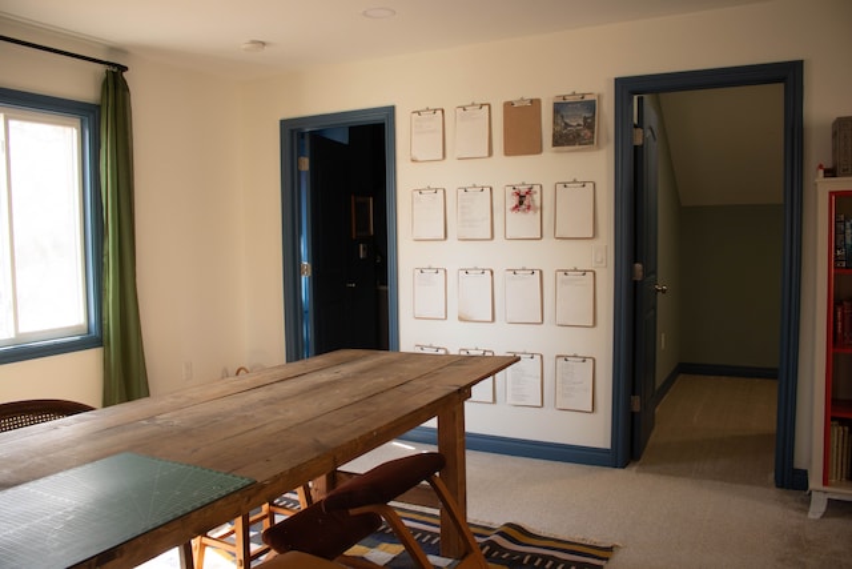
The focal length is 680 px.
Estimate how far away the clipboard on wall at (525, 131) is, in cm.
383.6
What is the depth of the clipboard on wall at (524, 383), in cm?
392.4
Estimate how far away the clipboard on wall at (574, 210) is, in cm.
374.0
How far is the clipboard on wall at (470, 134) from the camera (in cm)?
397.1
